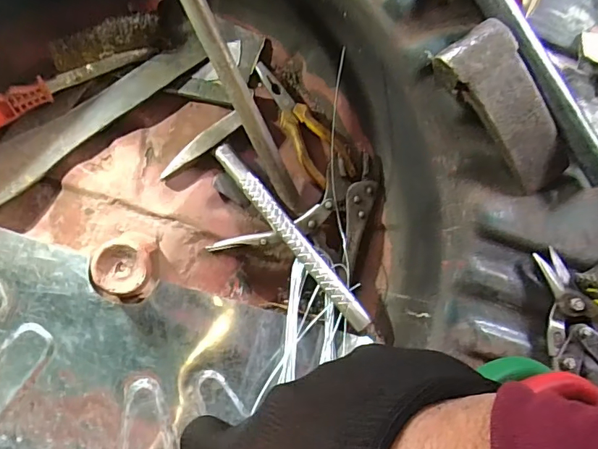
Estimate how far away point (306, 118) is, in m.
0.54
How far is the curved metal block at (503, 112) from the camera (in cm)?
43.4
